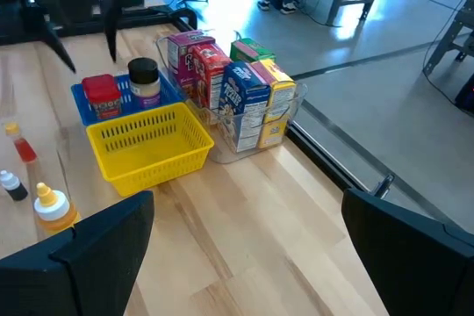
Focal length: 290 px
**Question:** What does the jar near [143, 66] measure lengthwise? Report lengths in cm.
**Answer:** 7.5 cm.

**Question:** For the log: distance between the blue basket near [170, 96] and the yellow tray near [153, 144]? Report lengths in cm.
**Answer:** 8.9 cm.

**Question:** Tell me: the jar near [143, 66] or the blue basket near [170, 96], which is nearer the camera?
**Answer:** The jar.

